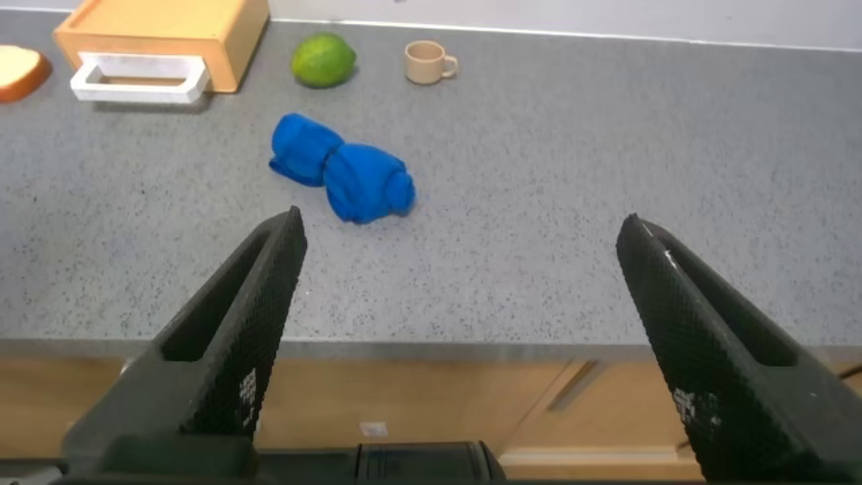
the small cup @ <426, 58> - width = 7 centimetres.
